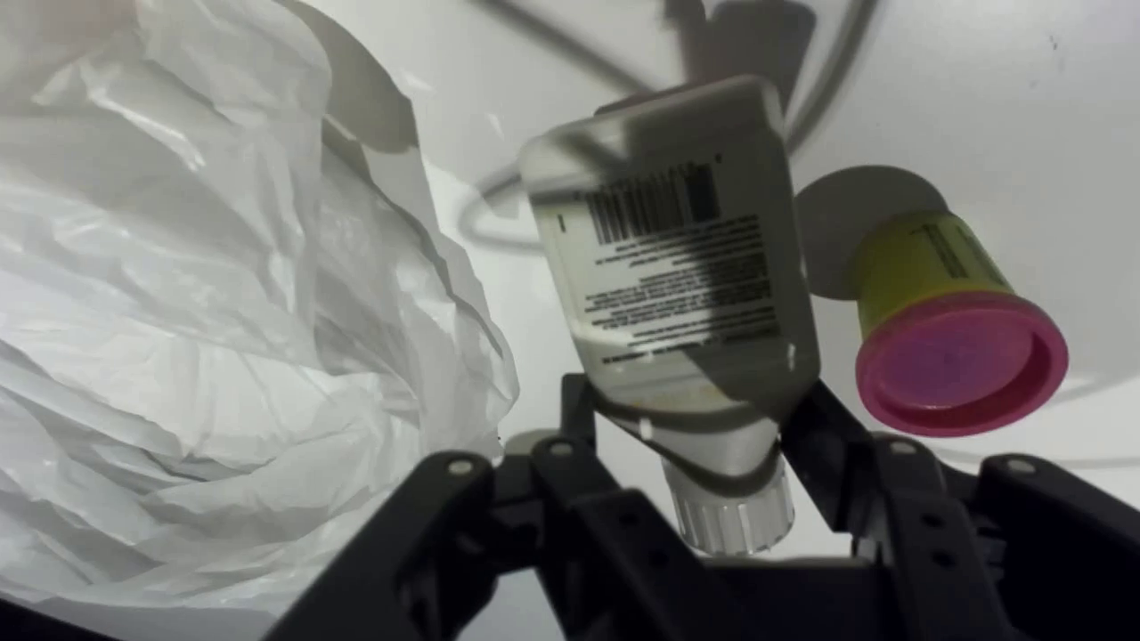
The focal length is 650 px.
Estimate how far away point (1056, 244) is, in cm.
21.0
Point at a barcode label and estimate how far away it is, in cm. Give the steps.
Location: (663, 201)
Edges: (591, 217), (715, 188)
Size in the image = sqrt((715 - 591)^2 + (217 - 188)^2) = 127 px
Real size: about 2.8 cm
Distance = focal length * real size / size in the image = 650 * 2.8 / 127 = 14.3 cm
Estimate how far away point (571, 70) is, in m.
0.195
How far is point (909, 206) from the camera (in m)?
0.209
